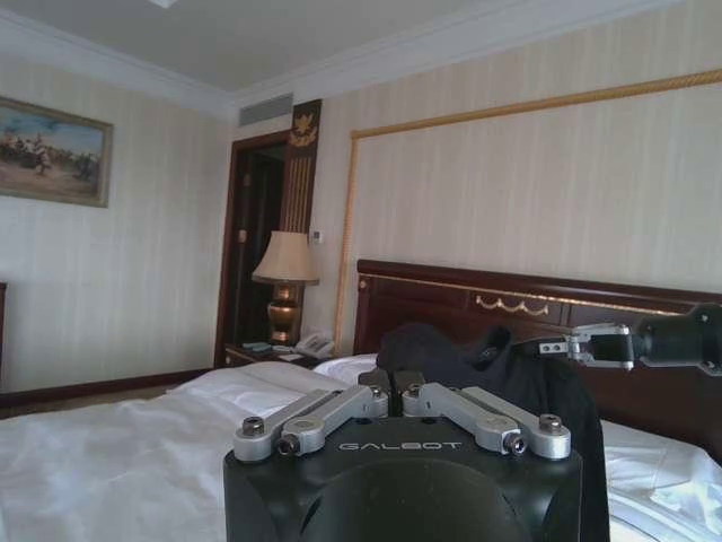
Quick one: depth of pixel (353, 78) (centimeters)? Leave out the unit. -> 282.4
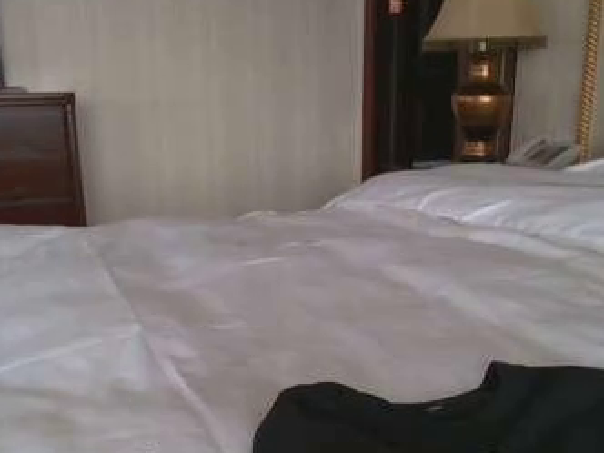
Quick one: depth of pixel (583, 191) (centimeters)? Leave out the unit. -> 132.9
